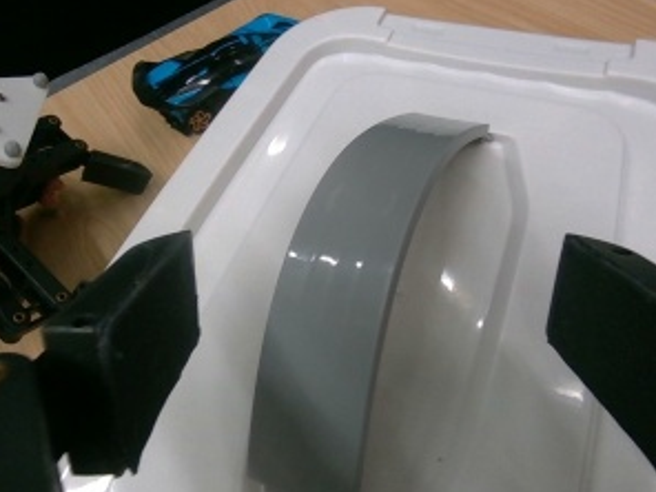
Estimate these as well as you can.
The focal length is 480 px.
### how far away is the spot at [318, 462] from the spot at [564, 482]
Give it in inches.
2.3

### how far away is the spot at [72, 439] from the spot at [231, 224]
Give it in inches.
4.1

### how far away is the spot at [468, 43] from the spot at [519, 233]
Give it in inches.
3.5

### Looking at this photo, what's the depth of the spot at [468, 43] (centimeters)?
18.5

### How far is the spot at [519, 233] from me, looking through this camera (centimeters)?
13.9

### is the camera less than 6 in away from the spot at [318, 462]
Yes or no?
Yes

